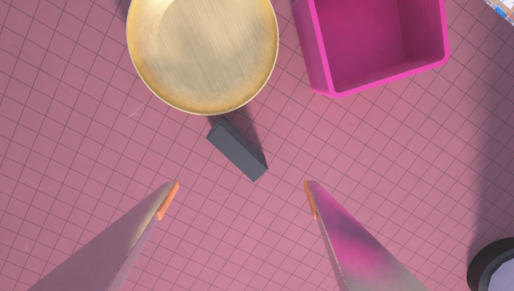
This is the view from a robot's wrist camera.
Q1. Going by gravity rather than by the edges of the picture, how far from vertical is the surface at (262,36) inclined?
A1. 57 degrees

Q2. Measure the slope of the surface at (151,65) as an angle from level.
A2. 39 degrees

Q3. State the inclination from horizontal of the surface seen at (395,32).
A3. 0 degrees

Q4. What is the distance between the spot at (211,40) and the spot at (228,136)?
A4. 4 in

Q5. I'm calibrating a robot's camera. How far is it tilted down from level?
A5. 75 degrees

